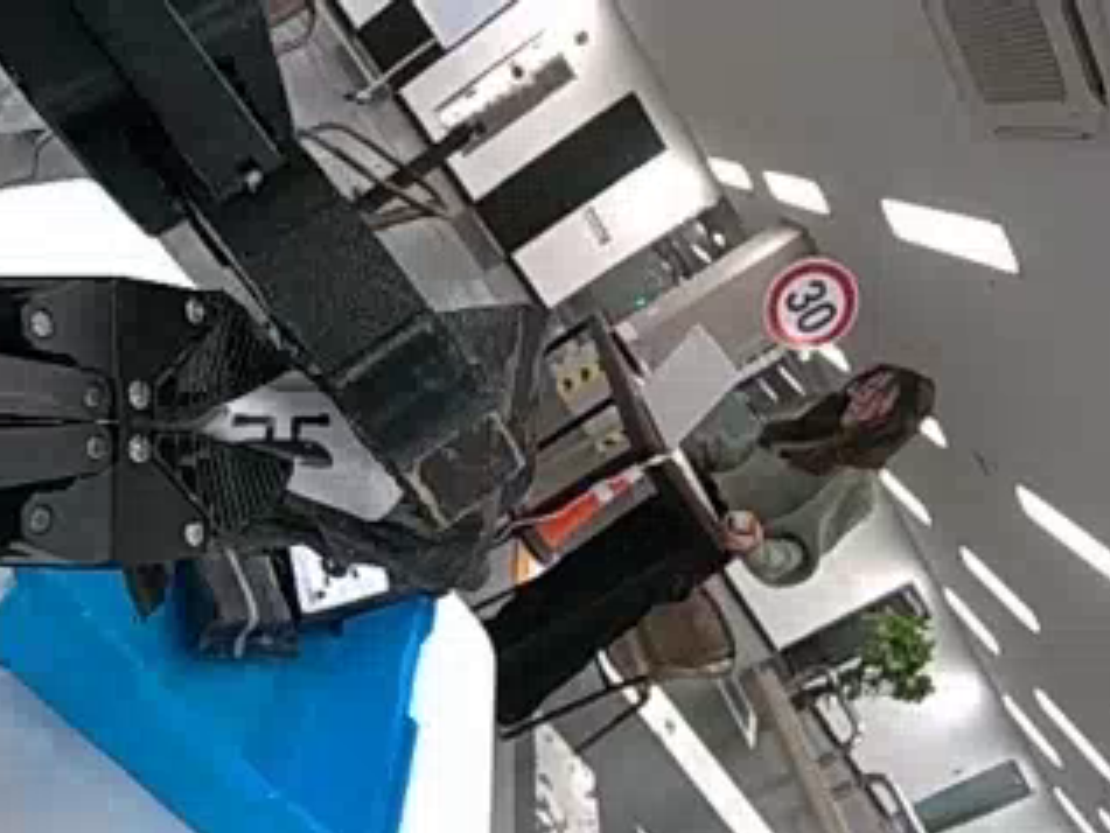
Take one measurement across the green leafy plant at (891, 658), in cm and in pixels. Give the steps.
True size ~ 60.6 cm
Endpoints: (859, 658), (929, 658)
Size in pixels = 929 - 859 = 70 px
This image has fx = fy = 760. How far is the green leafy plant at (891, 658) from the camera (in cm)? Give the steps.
Depth = focal length * true size / size in pixels = 760 * 60.6 / 70 = 657.9 cm
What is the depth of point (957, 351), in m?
4.635
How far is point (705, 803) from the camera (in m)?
3.966
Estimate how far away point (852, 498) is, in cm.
206.0
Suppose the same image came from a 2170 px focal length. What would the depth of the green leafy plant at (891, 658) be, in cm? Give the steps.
Depth = focal length * true size / size in pixels = 2170 * 60.6 / 70 = 1878.6 cm
